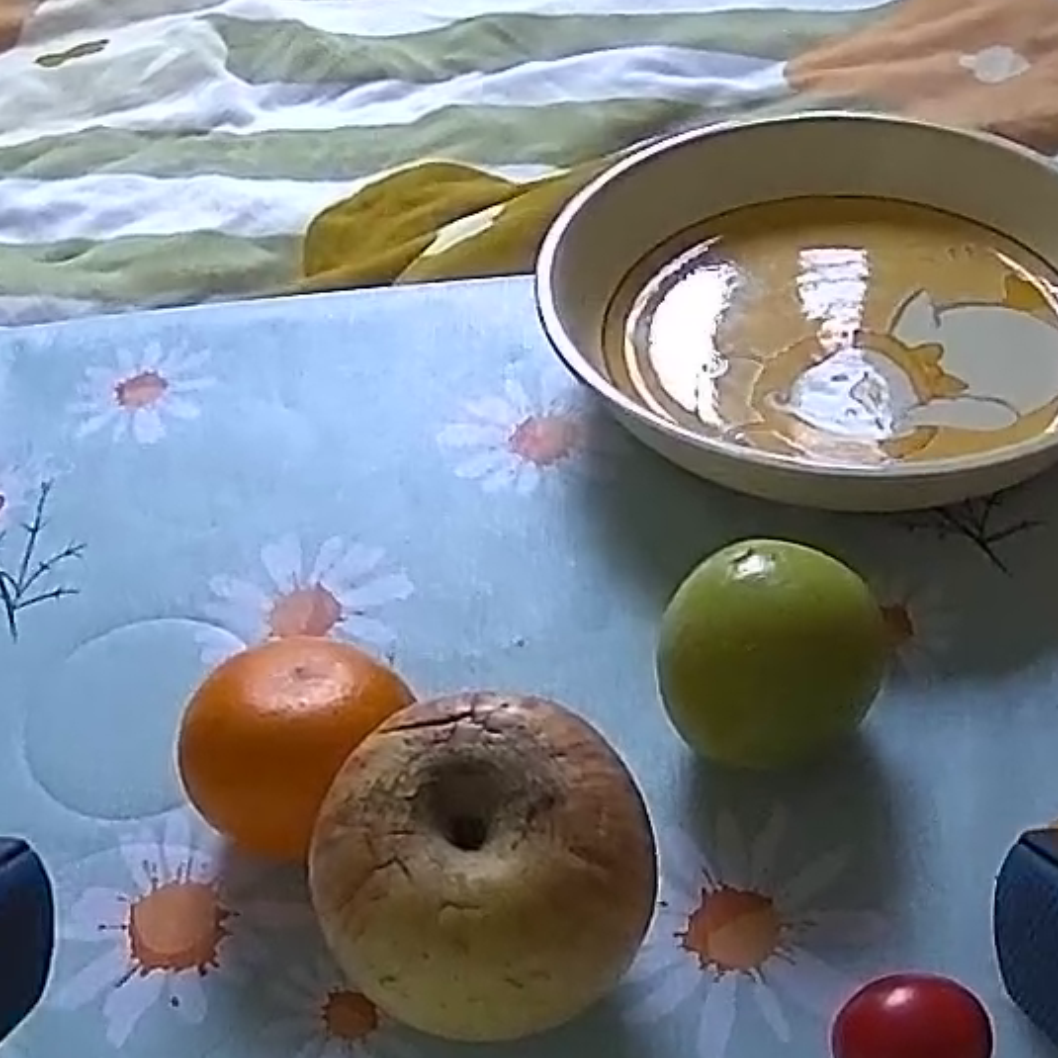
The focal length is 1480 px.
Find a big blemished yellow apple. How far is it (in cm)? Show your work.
Location: (483, 861)
Opposite edges: (443, 698), (519, 1039)
Span in the image = √((519 − 443)² + (1039 − 698)²) = 349 px
Actual span ≈ 7.1 cm
Distance = focal length × actual span ÷ span in the image = 1480 × 7.1 ÷ 349 = 30.1 cm
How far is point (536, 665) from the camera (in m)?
0.39
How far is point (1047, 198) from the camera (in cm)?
48.1
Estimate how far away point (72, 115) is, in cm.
105.6
